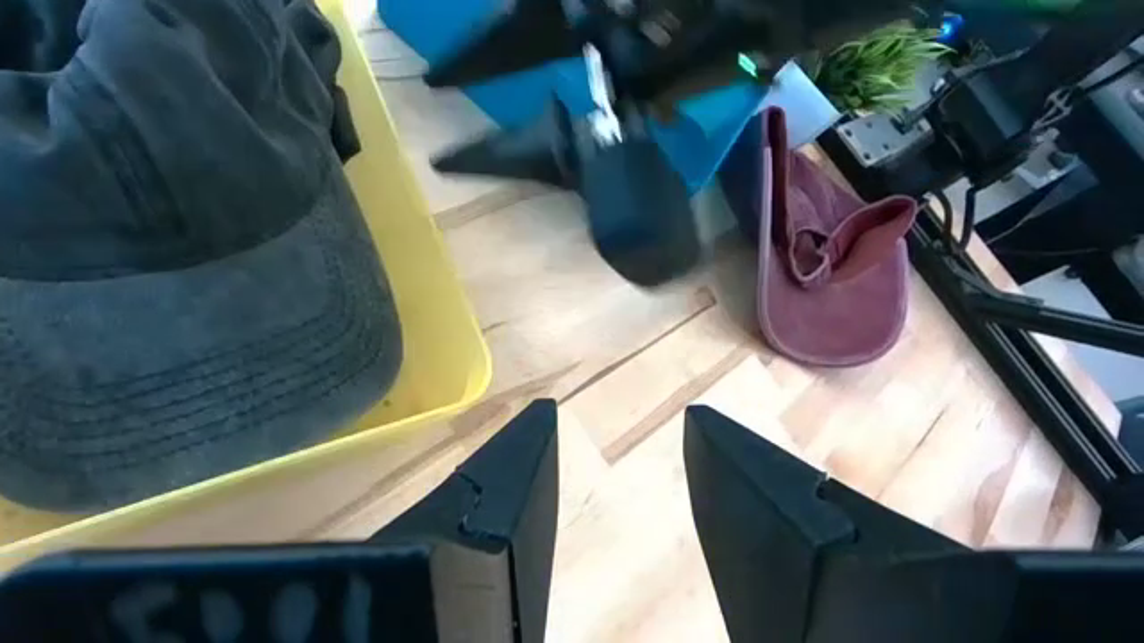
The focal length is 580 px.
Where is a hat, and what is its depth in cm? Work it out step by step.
Pixel: (832, 243)
Opposite edges: (728, 196), (905, 317)
Apparent size = sqrt((905 - 728)**2 + (317 - 196)**2) = 214 px
Real size ~ 16.6 cm
Depth = focal length * real size / apparent size = 580 * 16.6 / 214 = 45.0 cm
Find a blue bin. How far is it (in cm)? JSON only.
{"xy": [513, 97], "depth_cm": 36.1}
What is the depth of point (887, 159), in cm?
56.0
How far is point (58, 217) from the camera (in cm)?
16.6
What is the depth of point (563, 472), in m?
0.298
